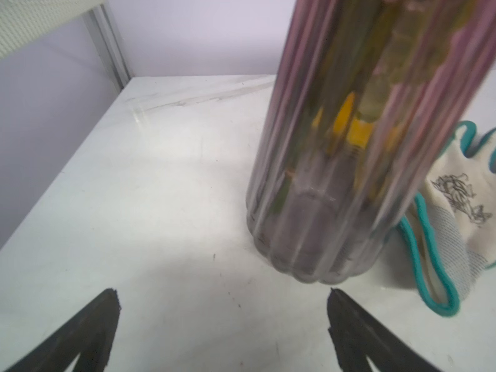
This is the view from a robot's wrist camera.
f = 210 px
1. need to line the fingers up with the teal glove, which way, left or right?
right
2. What forward advance puts the fingertips level with the teal glove, in inches?
2.7
